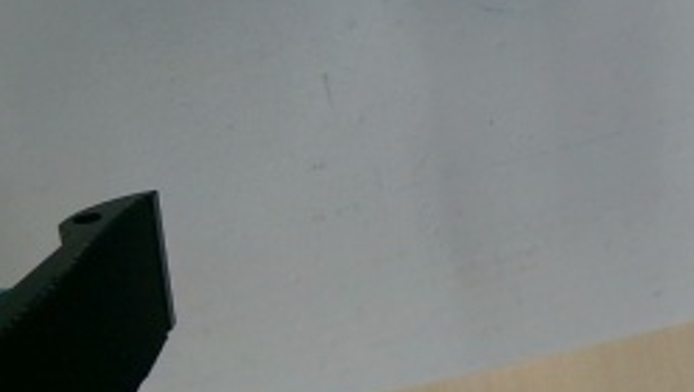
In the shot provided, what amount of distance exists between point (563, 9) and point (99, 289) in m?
0.26

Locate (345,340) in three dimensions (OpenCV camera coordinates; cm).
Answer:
(0.0, 7.9, 33.9)

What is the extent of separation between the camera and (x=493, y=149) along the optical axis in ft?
0.99

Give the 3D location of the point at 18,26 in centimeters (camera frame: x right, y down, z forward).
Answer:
(-14.8, -7.7, 27.9)

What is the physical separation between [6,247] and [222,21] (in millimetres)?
163

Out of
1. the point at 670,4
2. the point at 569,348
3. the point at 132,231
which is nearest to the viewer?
the point at 132,231

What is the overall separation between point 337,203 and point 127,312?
8.76 inches

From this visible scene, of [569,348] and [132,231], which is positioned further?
[569,348]

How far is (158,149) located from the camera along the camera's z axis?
11.83 inches

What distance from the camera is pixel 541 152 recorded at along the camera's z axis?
0.30m

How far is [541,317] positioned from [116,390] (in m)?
0.29

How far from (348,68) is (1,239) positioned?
0.644ft

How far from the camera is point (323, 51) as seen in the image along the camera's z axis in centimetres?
28.4

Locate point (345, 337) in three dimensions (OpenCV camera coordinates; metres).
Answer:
(0.000, 0.078, 0.339)

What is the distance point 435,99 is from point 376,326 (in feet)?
0.42

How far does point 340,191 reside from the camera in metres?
0.31

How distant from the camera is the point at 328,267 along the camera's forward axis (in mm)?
324

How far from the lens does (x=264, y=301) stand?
33.1 cm

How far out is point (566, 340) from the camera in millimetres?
342

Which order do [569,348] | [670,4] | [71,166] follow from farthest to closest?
1. [569,348]
2. [71,166]
3. [670,4]

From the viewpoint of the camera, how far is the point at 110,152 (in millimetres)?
301

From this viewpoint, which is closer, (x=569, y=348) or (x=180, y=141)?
(x=180, y=141)

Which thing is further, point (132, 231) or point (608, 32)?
point (608, 32)
